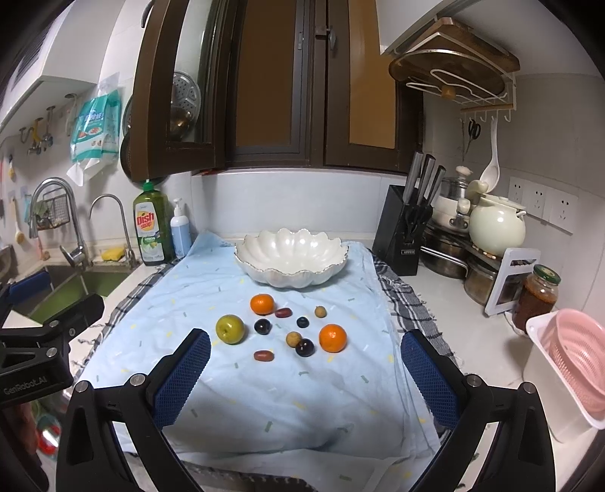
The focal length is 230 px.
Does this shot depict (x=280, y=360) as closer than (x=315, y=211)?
Yes

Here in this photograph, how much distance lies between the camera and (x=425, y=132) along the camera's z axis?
2.123 ft

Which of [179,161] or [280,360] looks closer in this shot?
[280,360]

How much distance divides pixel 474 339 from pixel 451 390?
0.421m

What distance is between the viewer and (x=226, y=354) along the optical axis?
329mm

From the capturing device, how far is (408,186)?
47.6cm

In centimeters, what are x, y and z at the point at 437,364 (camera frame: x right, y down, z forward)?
(5.2, 4.1, 7.5)

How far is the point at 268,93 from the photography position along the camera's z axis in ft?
2.171

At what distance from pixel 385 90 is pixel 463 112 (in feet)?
0.916

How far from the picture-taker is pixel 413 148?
692mm

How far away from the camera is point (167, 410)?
60 millimetres

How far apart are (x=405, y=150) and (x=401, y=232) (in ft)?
1.170

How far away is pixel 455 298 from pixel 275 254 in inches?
19.89

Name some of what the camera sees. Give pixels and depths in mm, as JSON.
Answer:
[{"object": "empty white bowl", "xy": [291, 261], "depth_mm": 645}, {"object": "blue cloth", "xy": [265, 397], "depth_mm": 260}]

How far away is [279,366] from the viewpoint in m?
0.312

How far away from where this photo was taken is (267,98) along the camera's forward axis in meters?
0.671

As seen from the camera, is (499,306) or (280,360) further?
(499,306)

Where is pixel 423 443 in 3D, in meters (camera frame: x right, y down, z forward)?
(0.140, 0.218, 0.186)
